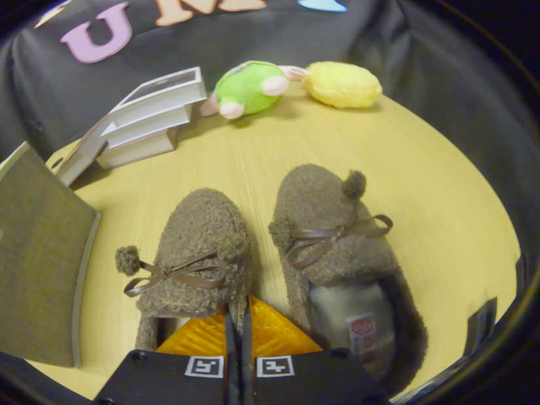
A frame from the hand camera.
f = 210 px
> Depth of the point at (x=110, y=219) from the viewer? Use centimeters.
24.3 cm
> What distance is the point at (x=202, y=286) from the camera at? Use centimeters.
10.6 cm
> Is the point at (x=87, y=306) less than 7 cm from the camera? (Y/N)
N
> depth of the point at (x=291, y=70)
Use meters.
0.352 m
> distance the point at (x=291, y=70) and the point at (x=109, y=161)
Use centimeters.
40.5 cm
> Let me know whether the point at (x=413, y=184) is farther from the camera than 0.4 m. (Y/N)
N
